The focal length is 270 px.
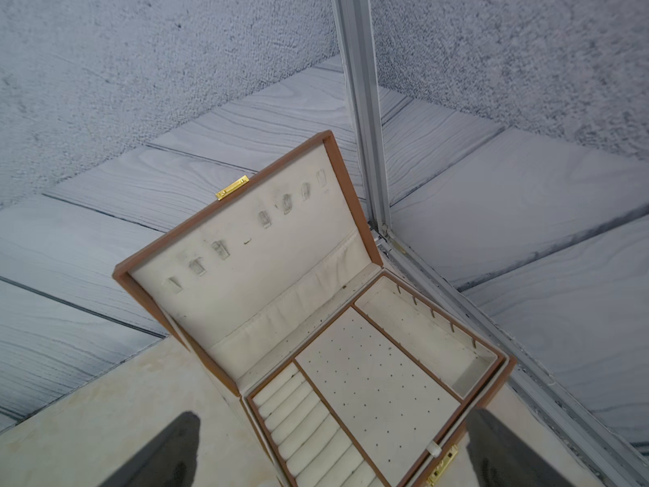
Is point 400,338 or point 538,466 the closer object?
point 538,466

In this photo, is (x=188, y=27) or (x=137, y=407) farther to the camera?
(x=137, y=407)

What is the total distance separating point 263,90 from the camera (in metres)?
0.344

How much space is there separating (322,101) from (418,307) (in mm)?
278

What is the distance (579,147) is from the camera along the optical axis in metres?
0.207

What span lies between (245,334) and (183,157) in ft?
0.723

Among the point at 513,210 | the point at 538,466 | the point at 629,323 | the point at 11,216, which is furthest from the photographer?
the point at 11,216

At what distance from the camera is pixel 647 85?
0.174 meters

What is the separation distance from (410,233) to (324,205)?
0.643 feet

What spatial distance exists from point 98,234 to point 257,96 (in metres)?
0.261

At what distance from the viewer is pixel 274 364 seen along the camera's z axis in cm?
35.8

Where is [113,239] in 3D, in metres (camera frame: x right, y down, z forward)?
(-0.280, -0.004, 0.371)

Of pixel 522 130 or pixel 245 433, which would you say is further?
pixel 245 433

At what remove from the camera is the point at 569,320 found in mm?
261

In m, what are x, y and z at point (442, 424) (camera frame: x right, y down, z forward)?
(0.119, 0.168, 0.261)

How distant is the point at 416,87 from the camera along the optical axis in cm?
34.4

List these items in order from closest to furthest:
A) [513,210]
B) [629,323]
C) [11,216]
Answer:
[629,323] → [513,210] → [11,216]

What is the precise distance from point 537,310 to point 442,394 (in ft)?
0.449

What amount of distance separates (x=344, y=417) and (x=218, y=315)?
17.5 centimetres

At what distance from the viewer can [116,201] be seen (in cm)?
35.0

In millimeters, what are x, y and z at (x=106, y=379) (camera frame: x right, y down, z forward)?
(-328, 192, 409)

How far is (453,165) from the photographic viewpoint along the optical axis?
32.8 cm

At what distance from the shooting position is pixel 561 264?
24.8 cm
